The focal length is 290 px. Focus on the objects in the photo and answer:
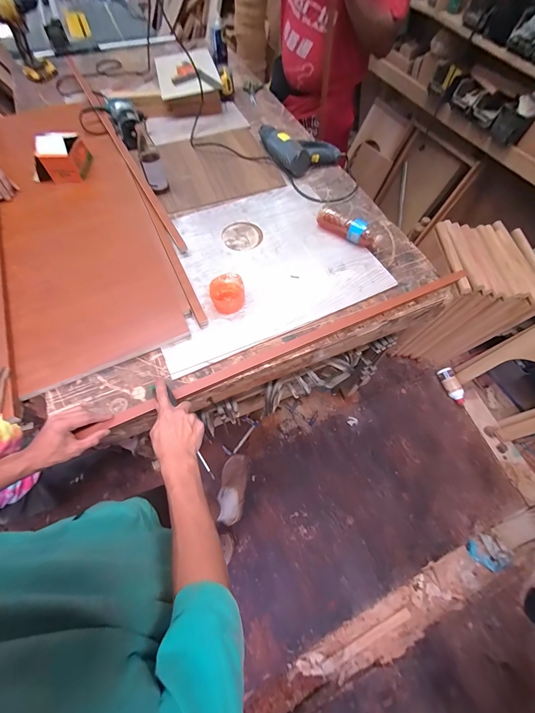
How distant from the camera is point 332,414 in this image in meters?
1.435

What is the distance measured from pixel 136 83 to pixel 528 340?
1.928 m

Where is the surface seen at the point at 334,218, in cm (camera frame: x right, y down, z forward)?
(17.8, -36.8, 78.1)

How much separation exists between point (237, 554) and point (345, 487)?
1.719 ft

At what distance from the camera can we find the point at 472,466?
141.5cm

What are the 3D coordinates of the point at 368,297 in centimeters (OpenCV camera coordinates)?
(25.0, -14.6, 72.8)

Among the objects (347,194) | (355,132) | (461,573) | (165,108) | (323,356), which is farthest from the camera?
(355,132)

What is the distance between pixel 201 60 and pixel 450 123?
1.173 m

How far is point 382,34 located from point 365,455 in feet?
5.161

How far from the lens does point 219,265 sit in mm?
766

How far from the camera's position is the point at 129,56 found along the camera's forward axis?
130.9cm

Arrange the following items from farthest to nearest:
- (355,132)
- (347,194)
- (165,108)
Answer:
1. (355,132)
2. (165,108)
3. (347,194)

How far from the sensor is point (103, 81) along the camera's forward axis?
1249 mm

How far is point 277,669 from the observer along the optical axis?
41.34 inches

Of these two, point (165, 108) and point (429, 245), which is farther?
point (429, 245)

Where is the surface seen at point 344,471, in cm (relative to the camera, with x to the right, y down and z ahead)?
(34.8, 51.9, 132.9)

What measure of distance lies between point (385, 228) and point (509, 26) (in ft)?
3.537

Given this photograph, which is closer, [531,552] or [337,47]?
[337,47]

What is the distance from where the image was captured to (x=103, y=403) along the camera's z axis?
1.966 feet

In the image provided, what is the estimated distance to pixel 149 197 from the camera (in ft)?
2.603

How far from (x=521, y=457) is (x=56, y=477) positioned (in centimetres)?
194.9

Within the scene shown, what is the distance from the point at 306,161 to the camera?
0.925 metres

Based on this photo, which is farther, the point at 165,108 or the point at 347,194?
the point at 165,108
